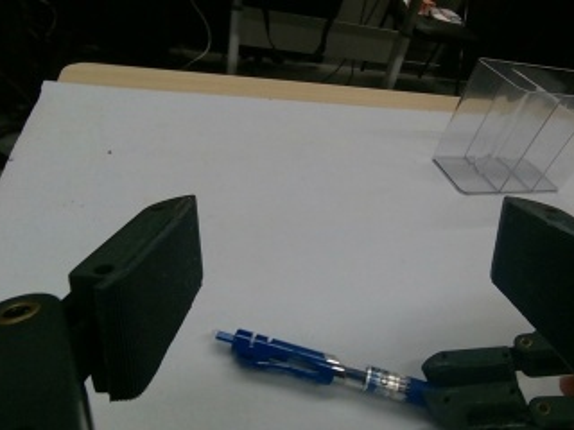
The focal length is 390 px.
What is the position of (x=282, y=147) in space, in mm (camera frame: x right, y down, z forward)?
(-3, -59, 345)

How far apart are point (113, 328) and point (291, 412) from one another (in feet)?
0.438

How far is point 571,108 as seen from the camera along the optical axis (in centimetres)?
32.5

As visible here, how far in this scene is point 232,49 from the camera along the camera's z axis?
1588mm

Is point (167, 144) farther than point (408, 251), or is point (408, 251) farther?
point (167, 144)

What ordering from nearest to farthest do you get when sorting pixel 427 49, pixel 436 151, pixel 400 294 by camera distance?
1. pixel 400 294
2. pixel 436 151
3. pixel 427 49

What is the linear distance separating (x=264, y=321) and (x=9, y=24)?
150.1cm

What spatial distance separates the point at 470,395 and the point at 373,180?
7.92 inches

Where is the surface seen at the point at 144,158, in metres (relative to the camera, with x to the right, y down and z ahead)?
(-0.106, -0.042, 0.302)

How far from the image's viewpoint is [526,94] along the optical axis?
280 millimetres

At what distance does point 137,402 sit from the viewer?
6.83 inches

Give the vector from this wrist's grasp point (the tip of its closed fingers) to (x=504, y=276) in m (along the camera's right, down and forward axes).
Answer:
(0.039, 0.015, -0.009)

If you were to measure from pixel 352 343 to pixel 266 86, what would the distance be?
35.5 centimetres

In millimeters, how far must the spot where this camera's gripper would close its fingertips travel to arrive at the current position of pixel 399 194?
225

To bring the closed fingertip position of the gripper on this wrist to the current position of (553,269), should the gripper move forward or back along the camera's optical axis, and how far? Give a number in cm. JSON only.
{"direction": "back", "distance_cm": 2.7}

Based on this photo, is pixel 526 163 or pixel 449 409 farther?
pixel 526 163

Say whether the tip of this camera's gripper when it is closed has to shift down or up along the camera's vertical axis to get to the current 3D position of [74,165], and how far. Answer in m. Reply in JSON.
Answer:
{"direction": "up", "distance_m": 0.036}

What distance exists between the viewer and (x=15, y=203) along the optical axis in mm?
250

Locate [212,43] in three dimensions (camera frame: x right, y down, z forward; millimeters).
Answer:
(-334, -777, 1799)

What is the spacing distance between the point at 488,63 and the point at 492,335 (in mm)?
225

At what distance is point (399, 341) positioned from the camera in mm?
215

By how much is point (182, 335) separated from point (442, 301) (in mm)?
157

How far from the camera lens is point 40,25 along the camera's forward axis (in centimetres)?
160.7

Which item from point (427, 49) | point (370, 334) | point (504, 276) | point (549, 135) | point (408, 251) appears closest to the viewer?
point (504, 276)

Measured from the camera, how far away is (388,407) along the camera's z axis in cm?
18.5

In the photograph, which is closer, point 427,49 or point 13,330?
point 13,330

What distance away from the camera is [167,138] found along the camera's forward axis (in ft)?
1.073
